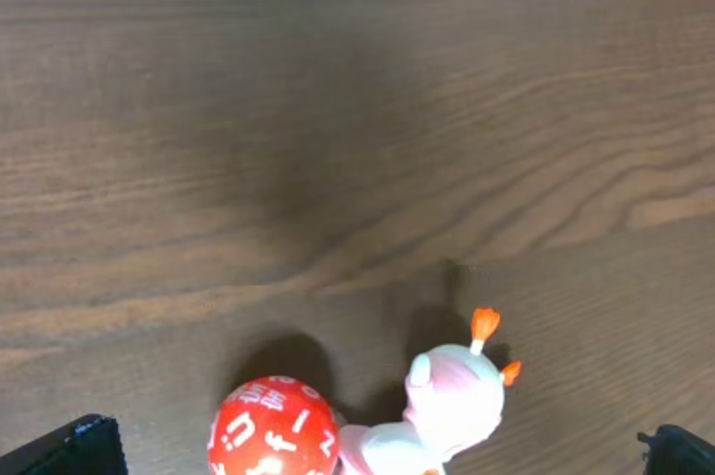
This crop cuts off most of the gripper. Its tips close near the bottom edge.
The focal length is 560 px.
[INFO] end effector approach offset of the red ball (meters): 0.118
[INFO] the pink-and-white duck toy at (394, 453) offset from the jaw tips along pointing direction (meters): 0.140
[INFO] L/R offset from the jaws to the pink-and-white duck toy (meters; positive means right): 0.008
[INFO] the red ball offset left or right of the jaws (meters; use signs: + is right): -0.047
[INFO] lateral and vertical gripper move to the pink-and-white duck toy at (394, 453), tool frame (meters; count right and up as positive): [0.008, -0.130]
